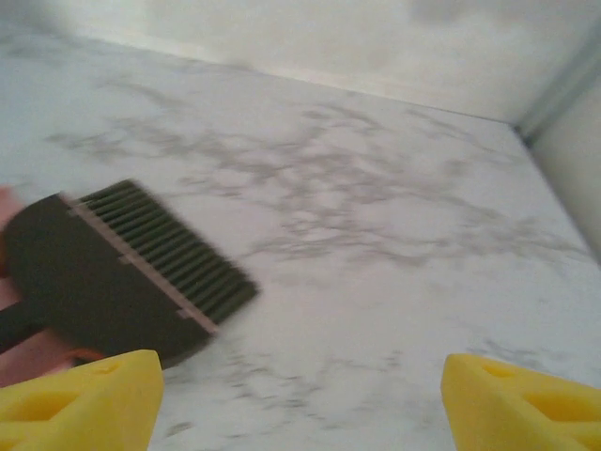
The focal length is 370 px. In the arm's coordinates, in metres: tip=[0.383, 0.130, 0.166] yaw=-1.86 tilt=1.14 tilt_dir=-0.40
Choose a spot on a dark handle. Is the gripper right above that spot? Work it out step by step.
Dark handle: pixel (20, 324)
Where the gripper would land: below the image
Gap right in the image: about -0.125 m
Gap up in the image: about 0.052 m
Image right, in the arm's axes = (cos(yaw), sin(yaw)) = (cos(-1.86), sin(-1.86)) = (-0.285, -0.958)
Image up, in the arm's axes = (-sin(yaw), cos(yaw)) = (0.958, -0.285)
Move = gap right * image right + gap up * image up = -0.125 * (-0.285, -0.958) + 0.052 * (0.958, -0.285) = (0.085, 0.105) m
Goal = tip + move = (0.383, 0.130) + (0.085, 0.105) = (0.468, 0.235) m
Length of the move = sqrt(0.085^2 + 0.105^2) = 0.135 m
Lined up (within 0.02 m)? 0.135 >= 0.02, so no
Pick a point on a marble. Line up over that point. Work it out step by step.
Marble: pixel (404, 237)
Where the gripper would land: below the image
Gap right in the image: about 0.134 m
Gap up in the image: about 0.187 m
Image right, in the arm's axes = (cos(yaw), sin(yaw)) = (cos(-1.86), sin(-1.86)) = (-0.285, -0.958)
Image up, in the arm's axes = (-sin(yaw), cos(yaw)) = (0.958, -0.285)
Move = gap right * image right + gap up * image up = 0.134 * (-0.285, -0.958) + 0.187 * (0.958, -0.285) = (0.141, -0.182) m
Goal = tip + move = (0.383, 0.130) + (0.141, -0.182) = (0.524, -0.052) m
Length of the move = sqrt(0.141^2 + (-0.182)^2) = 0.230 m
Lined up to begin with (within 0.02 m)? 0.230 >= 0.02, so no
